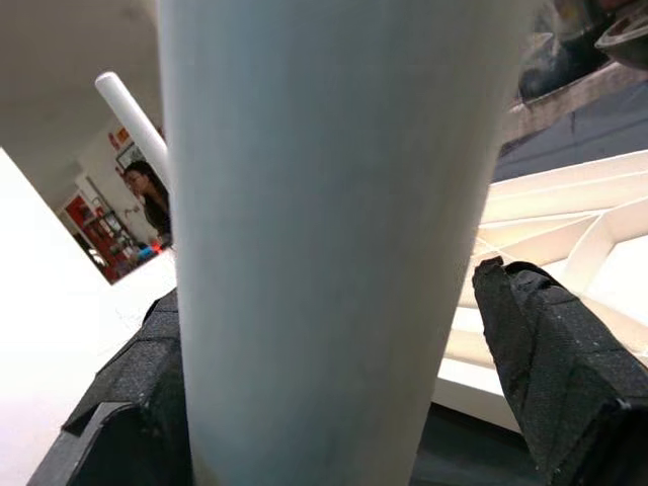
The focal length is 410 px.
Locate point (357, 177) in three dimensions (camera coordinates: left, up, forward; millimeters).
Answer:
(-4, 7, 47)

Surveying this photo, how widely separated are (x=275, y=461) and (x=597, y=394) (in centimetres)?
4.8

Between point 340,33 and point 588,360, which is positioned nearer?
point 340,33

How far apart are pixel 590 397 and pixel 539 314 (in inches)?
0.65

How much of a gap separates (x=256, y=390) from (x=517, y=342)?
52 millimetres

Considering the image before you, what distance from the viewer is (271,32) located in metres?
0.04

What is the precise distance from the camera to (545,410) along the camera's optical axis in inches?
2.77

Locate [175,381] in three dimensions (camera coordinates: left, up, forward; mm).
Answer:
(24, -22, 65)

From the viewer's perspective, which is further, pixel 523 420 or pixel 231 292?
pixel 523 420

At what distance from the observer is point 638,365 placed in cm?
6.1

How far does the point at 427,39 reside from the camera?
0.139 feet

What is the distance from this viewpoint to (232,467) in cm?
6.1

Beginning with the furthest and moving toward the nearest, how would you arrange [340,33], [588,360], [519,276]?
[519,276] > [588,360] > [340,33]

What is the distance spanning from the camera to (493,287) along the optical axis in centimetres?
9.1

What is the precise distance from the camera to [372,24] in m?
0.04

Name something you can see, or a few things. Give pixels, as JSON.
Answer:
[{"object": "person", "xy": [153, 203]}]

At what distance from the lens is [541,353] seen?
0.07m
